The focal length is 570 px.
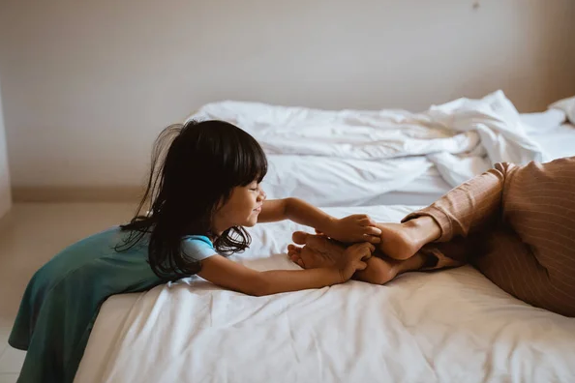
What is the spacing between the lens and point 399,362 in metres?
0.88

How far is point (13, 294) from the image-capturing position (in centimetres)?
188

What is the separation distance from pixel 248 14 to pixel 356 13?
0.52 meters

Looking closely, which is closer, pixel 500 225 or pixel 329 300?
pixel 329 300

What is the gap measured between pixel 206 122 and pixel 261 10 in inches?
67.7

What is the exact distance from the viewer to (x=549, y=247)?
108cm

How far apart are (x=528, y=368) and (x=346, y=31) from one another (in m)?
2.16

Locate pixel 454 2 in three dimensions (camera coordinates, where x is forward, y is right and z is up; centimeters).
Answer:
(278, 81, 92)

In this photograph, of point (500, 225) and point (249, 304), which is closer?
point (249, 304)

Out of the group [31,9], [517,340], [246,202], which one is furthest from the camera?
[31,9]

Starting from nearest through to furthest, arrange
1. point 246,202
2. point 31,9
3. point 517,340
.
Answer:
point 517,340, point 246,202, point 31,9

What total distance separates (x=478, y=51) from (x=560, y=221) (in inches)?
78.4

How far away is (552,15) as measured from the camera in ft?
9.32

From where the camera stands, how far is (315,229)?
1362 mm

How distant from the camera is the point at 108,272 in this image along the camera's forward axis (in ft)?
3.62

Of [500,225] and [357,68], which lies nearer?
[500,225]

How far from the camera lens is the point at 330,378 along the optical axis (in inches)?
33.0

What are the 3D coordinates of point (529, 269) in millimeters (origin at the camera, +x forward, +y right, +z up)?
(1121, 476, -153)

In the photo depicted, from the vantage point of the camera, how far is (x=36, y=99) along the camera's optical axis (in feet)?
8.92

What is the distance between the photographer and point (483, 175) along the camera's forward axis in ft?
4.23

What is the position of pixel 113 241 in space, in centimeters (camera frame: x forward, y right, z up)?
(119, -36, -10)

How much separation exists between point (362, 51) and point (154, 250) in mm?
1977

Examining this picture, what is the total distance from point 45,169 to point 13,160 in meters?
0.16
